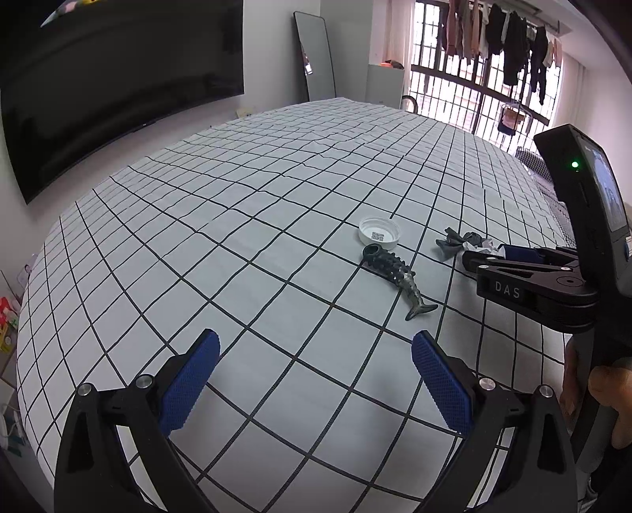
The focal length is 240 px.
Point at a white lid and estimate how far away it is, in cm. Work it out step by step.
Pixel: (376, 230)
Opposite edges: (359, 228), (400, 236)
Size in the image = √((400 - 359)² + (236 - 228)²) = 42 px
True size ≈ 4.1 cm
Depth = focal length × true size / size in the image = 240 × 4.1 / 42 = 23.4 cm
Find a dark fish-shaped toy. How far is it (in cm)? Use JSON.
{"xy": [389, 264], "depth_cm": 18.5}
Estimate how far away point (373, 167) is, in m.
0.34
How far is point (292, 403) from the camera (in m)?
0.12
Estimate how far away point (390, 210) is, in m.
0.26
